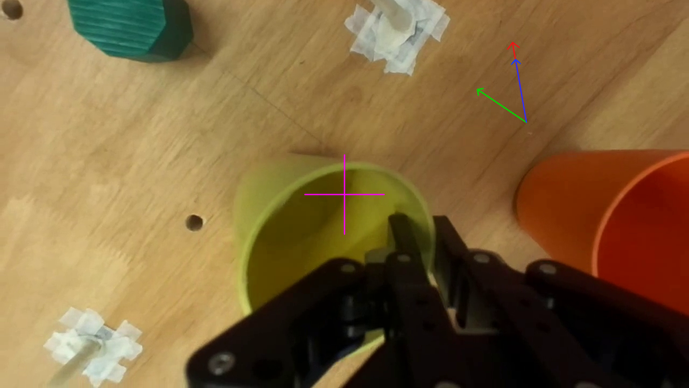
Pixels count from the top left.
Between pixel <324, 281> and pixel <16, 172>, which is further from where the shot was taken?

Pixel <16, 172>.

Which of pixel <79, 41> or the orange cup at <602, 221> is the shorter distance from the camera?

The orange cup at <602, 221>.

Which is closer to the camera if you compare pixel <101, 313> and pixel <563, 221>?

Pixel <563, 221>.

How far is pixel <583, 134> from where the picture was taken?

22.8 centimeters.

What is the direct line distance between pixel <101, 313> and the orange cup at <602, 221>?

26.2 centimeters.

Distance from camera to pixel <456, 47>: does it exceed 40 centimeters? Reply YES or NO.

NO.

